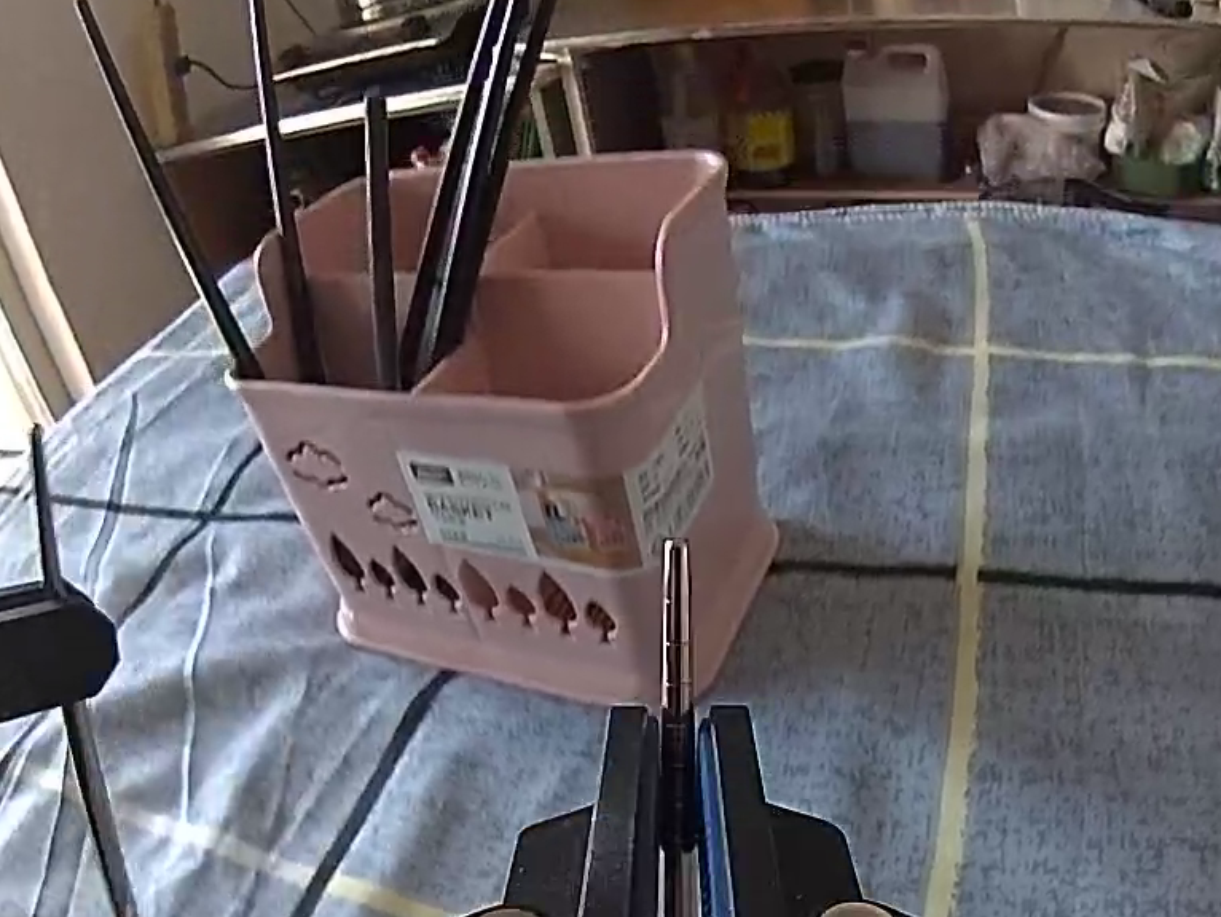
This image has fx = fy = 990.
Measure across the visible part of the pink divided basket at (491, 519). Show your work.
Real size ≈ 15.2 cm
Edge pixels: (278, 469), (748, 413)
Size in the image = √((748 - 278)² + (469 - 413)²) = 473 px
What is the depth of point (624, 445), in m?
0.245
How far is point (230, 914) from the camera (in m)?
0.250
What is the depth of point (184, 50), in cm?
140.4
